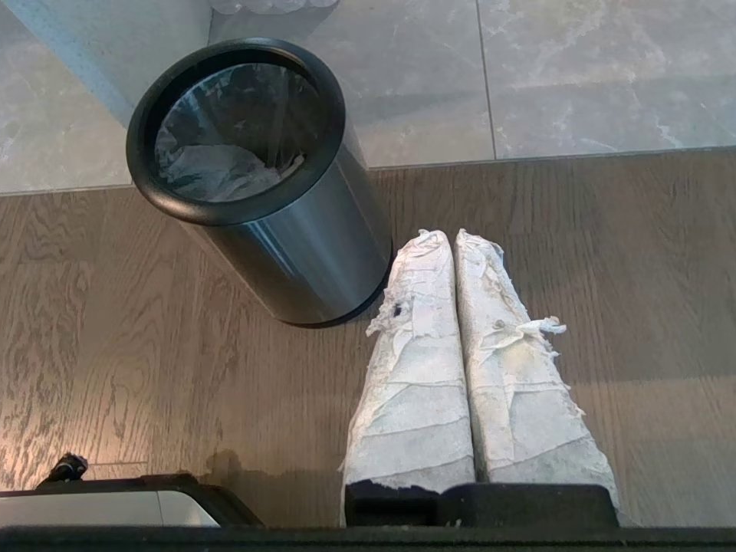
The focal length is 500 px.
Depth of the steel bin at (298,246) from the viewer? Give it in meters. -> approximately 0.500 meters
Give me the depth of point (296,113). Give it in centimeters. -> approximately 55.6 centimeters
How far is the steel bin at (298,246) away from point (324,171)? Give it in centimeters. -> approximately 8.9 centimeters
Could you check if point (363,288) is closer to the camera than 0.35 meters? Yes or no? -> no
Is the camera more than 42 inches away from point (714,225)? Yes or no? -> no
